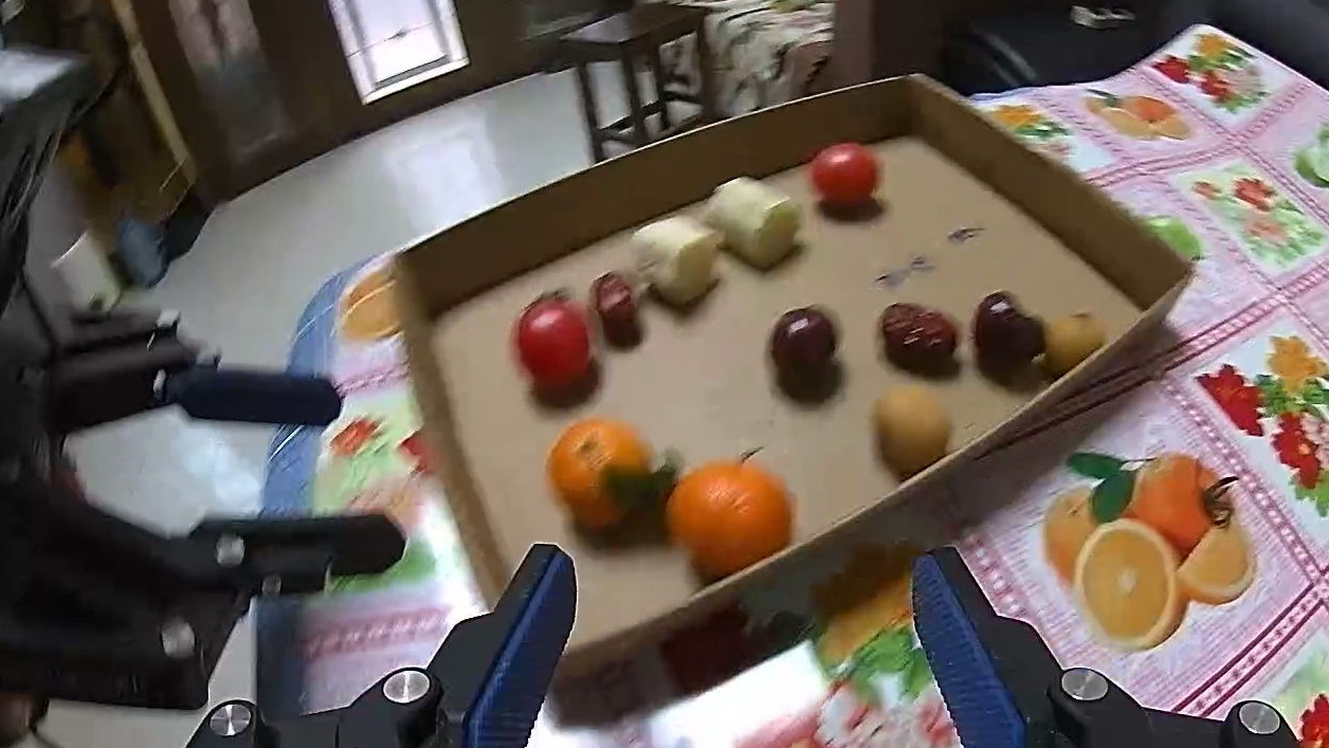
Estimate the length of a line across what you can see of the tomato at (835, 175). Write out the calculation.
Physical span: about 3.4 cm
Opposite edges: (809, 175), (878, 175)
Apparent span = 878 - 809 = 69 px
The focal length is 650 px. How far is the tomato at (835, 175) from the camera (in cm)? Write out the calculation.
Depth = focal length * physical span / apparent span = 650 * 3.4 / 69 = 32.0 cm
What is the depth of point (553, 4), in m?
2.588
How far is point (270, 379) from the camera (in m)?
0.161
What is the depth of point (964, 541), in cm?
20.4
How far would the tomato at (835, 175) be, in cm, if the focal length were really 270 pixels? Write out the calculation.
Depth = focal length * physical span / apparent span = 270 * 3.4 / 69 = 13.3 cm
